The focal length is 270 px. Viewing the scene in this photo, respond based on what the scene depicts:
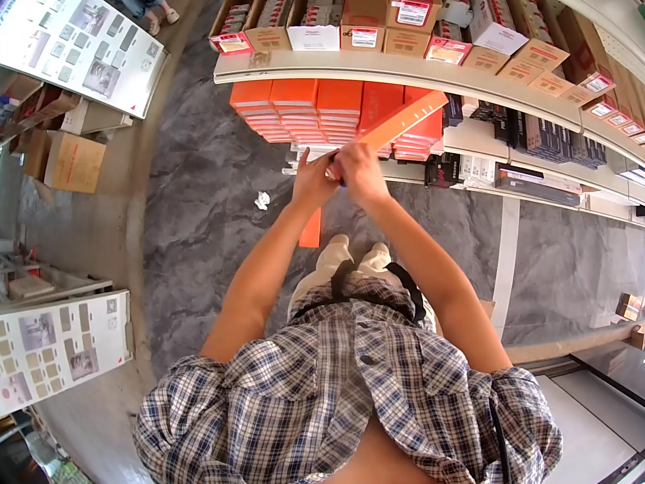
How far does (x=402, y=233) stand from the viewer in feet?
1.420

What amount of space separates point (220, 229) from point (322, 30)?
1.296 metres

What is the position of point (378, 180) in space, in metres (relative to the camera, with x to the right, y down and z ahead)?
(0.099, -0.110, 0.467)

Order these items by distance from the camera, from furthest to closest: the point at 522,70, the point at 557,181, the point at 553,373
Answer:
the point at 553,373, the point at 557,181, the point at 522,70

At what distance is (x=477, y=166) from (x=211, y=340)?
1.224m

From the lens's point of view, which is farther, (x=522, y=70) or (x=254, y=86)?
(x=254, y=86)

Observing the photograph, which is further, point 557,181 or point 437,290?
point 557,181

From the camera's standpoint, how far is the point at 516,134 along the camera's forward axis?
0.751 metres

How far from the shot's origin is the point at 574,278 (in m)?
1.357

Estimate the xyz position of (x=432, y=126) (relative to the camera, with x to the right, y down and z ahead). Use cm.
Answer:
(28.4, -30.3, 62.4)

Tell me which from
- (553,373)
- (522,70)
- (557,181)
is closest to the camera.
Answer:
(522,70)

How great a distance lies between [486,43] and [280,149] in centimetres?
125.8

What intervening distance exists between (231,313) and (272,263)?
117 millimetres

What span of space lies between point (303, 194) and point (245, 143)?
4.022ft

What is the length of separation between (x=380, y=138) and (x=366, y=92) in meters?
0.206

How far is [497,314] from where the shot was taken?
140.9cm

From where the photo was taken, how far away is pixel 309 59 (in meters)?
0.469

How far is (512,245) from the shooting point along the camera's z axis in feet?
4.460

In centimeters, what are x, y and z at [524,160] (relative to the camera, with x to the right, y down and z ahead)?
(77.7, -31.5, 80.6)

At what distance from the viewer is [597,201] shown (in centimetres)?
117.3

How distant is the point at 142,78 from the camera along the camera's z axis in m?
1.438

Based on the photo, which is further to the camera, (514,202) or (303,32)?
(514,202)

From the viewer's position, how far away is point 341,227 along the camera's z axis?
1478 millimetres
